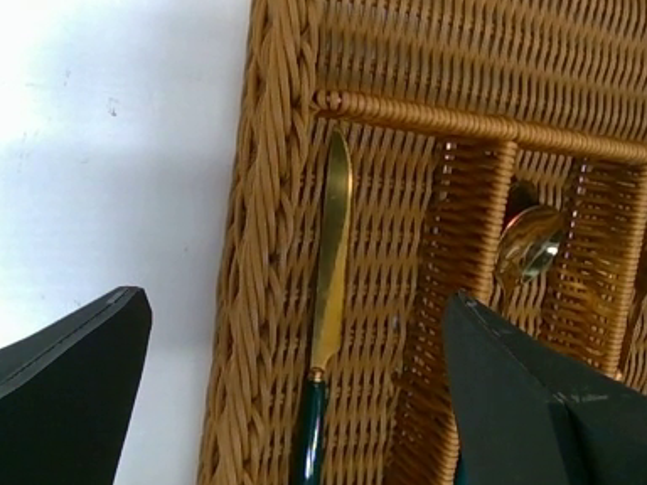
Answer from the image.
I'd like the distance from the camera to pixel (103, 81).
Close to 25.5 cm.

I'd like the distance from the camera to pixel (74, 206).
Close to 26.0 cm.

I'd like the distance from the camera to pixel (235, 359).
Close to 23.9 cm.

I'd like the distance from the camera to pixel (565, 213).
Close to 35.3 cm.

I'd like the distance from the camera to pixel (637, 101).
Close to 36.1 cm.

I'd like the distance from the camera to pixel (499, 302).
Close to 35.1 cm.

